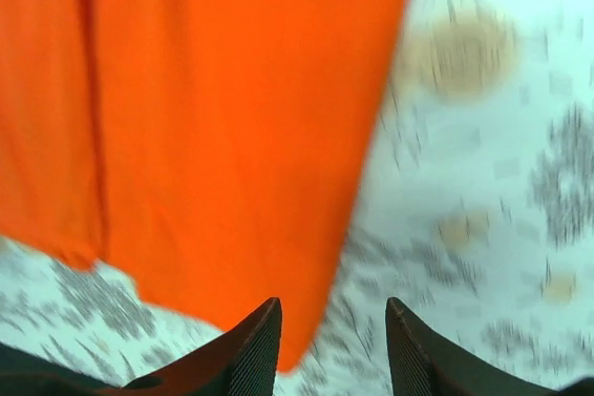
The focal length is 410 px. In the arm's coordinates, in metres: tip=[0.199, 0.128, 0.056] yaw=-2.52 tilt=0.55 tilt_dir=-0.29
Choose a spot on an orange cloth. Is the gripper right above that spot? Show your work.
Orange cloth: at (185, 136)
Going straight down, the gripper lands at: (370, 253)
Error right in the image ≈ -0.088 m
Error up in the image ≈ 0.048 m
Image right, in the arm's axes = (cos(yaw), sin(yaw)) = (cos(-2.52), sin(-2.52)) = (-0.813, -0.582)
Image up, in the arm's axes = (-sin(yaw), cos(yaw)) = (0.582, -0.813)
Move = error right · image right + error up · image up = -0.088 · (-0.813, -0.582) + 0.048 · (0.582, -0.813) = (0.099, 0.012) m
Goal = tip + move = (0.199, 0.128) + (0.099, 0.012) = (0.298, 0.140) m
Distance to move = √(0.099² + 0.012²) = 0.100 m
Lined up (within 0.02 m)? 0.100 ≥ 0.02, so no
